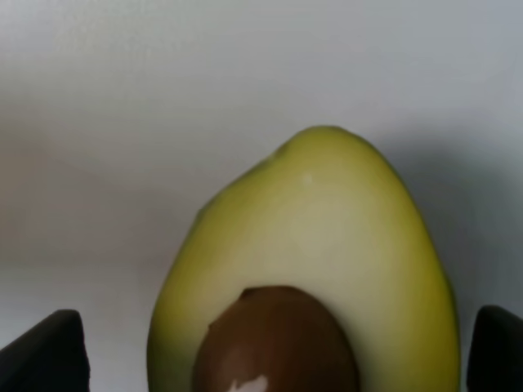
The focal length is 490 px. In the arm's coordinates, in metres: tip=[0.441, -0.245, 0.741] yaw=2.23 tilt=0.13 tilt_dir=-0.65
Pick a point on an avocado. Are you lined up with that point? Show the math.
Avocado: at (326, 245)
Spot straight below the gripper: (279, 325)
Gap right in the image ≈ 0.010 m
Gap up in the image ≈ 0.025 m
Image right, in the arm's axes = (cos(yaw), sin(yaw)) = (cos(2.23), sin(2.23)) = (-0.612, 0.790)
Image up, in the arm's axes = (-sin(yaw), cos(yaw)) = (-0.790, -0.612)
Move = gap right × image right + gap up × image up = 0.010 × (-0.612, 0.790) + 0.025 × (-0.790, -0.612) = (-0.026, -0.007) m
New position = tip + move = (0.441, -0.245) + (-0.026, -0.007) = (0.415, -0.252) m
Length of the move = √((-0.026)² + (-0.007)²) = 0.027 m
Lined up (within 0.02 m)? 0.027 ≥ 0.02, so no
